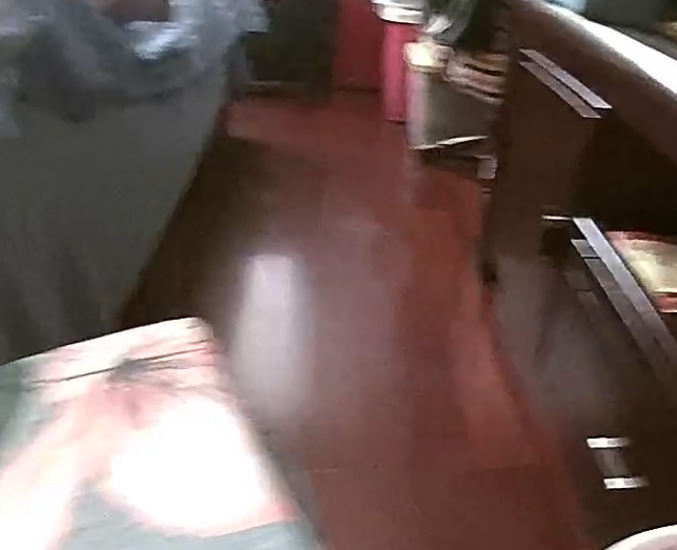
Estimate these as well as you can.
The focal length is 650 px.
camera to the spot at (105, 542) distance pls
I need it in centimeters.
Close to 22.9 cm.
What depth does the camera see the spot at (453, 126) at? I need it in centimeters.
It's about 196.6 cm away.
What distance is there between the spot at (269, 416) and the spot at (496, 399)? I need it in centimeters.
Straight line: 40.4 cm.
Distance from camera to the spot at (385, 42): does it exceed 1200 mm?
Yes
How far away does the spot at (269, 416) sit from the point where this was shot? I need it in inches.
The spot at (269, 416) sits about 42.5 in away.
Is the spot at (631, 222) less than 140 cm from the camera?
Yes
